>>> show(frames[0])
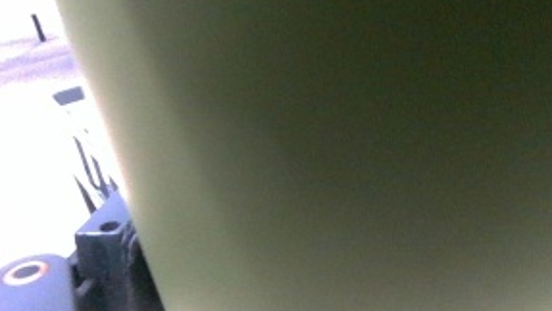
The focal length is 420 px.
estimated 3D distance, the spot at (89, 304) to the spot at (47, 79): 1.90 m
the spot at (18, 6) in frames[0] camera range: 1.51 m
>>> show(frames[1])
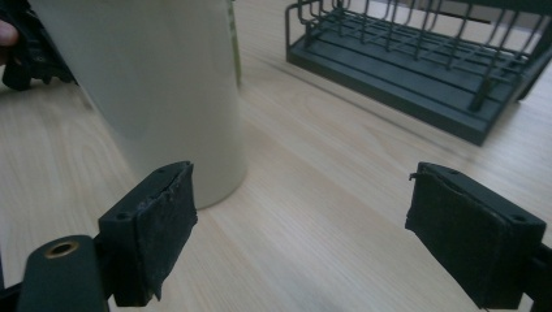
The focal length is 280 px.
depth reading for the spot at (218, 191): 0.19 m
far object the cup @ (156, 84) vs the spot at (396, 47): the spot at (396, 47)
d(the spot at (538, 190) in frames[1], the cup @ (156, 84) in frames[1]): 0.24 m
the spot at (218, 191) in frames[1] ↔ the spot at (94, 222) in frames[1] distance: 0.08 m
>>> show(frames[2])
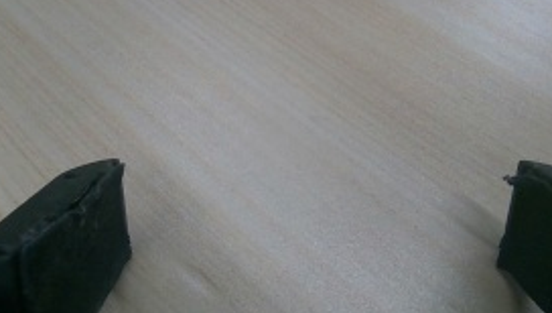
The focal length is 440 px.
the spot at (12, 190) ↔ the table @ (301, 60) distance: 0.08 m
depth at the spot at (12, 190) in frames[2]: 0.11 m
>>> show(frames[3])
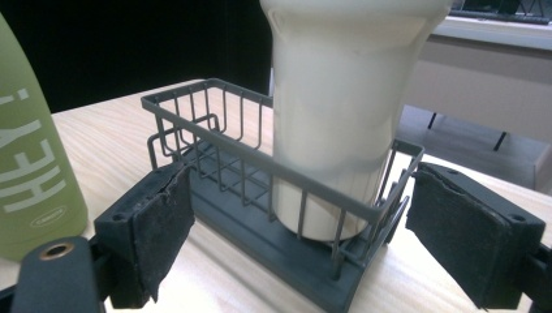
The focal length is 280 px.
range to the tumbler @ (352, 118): 0.15 m
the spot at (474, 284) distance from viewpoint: 0.07 m
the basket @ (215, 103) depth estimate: 0.53 m
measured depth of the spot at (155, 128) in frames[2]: 0.12 m
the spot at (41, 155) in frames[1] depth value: 0.24 m
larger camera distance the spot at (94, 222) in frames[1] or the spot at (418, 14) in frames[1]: the spot at (418, 14) in frames[1]
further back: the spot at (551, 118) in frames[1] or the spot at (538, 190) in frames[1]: the spot at (551, 118) in frames[1]
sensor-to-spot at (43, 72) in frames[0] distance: 1.78 m
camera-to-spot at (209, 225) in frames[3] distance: 0.26 m
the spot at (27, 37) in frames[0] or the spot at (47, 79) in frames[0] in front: the spot at (47, 79) in frames[0]
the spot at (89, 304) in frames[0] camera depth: 0.07 m
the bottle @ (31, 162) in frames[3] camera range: 0.19 m
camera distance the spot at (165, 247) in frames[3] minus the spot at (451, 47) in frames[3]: -1.26 m
